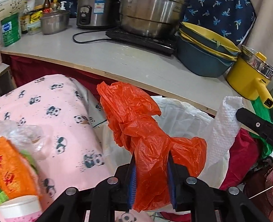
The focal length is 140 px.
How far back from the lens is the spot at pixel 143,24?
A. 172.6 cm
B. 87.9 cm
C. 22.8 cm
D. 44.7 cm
D
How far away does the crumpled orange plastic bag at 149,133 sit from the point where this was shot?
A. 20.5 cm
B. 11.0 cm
B
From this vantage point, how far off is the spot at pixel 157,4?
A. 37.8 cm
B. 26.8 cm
A
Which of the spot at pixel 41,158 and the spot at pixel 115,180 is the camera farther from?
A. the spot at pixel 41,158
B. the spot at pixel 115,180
A
